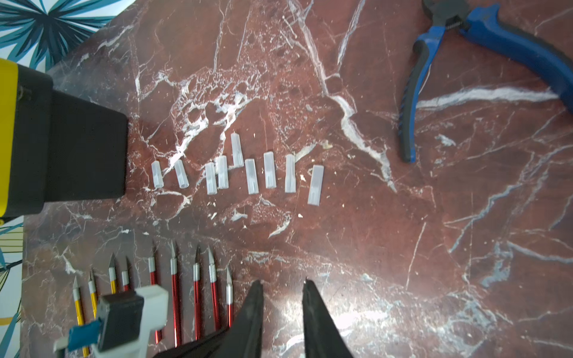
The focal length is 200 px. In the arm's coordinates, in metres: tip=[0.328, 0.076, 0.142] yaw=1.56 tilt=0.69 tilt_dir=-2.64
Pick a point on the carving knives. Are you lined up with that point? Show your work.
Carving knives: pixel (174, 288)
Spot straight below the gripper: (328, 242)
Offset right in the image ≈ -0.222 m
Offset up in the image ≈ -0.076 m
Image right, in the arm's axes = (cos(yaw), sin(yaw)) = (cos(1.56), sin(1.56)) = (0.011, 1.000)
Image up, in the arm's axes = (-sin(yaw), cos(yaw)) = (-1.000, 0.011)
Move = offset right × image right + offset up × image up = -0.222 × (0.011, 1.000) + (-0.076) × (-1.000, 0.011) = (0.074, -0.223) m
Target = tip + move = (0.328, 0.076) + (0.074, -0.223) = (0.402, -0.147) m
Length of the move = √(0.074² + (-0.223)²) = 0.235 m
Lined up (within 0.02 m)? 0.235 ≥ 0.02, so no
